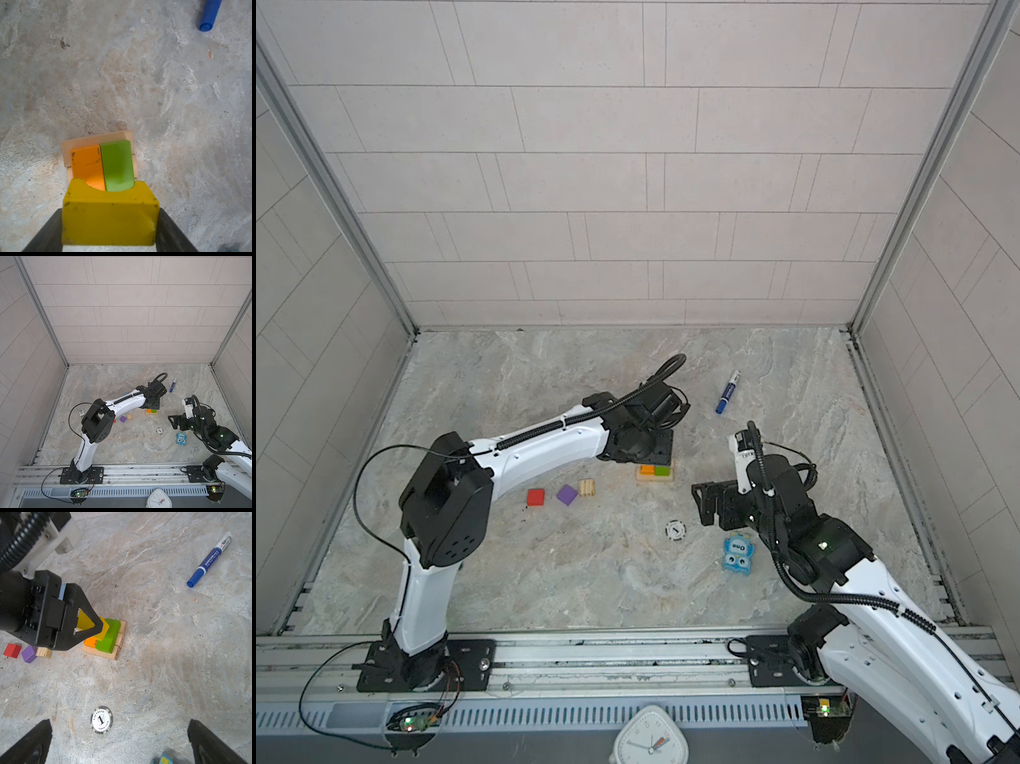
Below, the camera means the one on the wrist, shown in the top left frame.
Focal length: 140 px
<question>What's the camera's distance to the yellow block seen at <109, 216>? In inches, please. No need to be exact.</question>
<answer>3 in.</answer>
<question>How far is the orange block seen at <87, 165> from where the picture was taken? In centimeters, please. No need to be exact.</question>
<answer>13 cm.</answer>
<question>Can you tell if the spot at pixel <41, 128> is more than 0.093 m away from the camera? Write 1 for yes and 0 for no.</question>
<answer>1</answer>
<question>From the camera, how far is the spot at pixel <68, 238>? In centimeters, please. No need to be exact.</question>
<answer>8 cm.</answer>
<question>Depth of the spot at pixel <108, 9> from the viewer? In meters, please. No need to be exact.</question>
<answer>0.16 m.</answer>
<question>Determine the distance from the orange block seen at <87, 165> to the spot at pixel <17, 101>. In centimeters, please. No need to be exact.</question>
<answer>10 cm.</answer>
